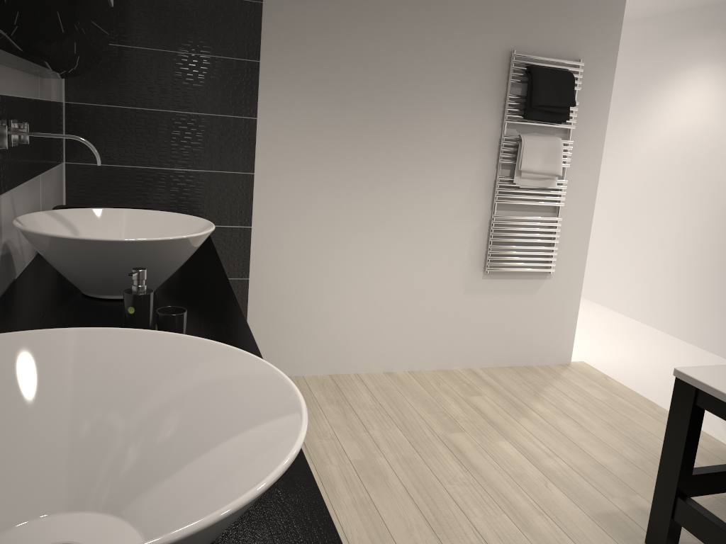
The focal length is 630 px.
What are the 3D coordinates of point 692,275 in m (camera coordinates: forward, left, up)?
(4.81, -2.52, -0.19)

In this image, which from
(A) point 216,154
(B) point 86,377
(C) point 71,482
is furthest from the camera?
(A) point 216,154

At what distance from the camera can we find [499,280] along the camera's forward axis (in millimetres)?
3829

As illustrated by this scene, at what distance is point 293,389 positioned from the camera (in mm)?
792

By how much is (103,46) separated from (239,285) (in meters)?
1.47

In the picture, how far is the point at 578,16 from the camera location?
3.63 metres

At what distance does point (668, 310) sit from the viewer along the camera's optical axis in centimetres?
503

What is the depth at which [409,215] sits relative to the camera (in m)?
3.56

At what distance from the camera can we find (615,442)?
3068 mm

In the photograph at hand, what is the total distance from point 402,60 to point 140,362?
276 centimetres

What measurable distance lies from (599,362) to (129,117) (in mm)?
3277

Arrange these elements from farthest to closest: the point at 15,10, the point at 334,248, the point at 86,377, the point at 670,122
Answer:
the point at 670,122, the point at 334,248, the point at 15,10, the point at 86,377

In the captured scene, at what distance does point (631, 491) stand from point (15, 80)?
109 inches

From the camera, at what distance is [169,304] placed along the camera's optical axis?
1832 mm

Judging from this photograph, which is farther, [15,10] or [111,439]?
[15,10]

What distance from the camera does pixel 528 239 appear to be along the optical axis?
3.78 m

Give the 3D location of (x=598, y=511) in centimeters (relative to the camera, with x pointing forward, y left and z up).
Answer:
(247, -92, -102)

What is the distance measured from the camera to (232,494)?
2.25ft

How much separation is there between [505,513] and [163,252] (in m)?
1.63

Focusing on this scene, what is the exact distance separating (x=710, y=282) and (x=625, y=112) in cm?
171

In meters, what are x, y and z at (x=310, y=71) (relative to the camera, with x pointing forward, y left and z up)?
(3.23, 0.27, 0.93)

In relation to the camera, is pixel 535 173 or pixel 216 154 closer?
pixel 216 154

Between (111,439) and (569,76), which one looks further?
(569,76)
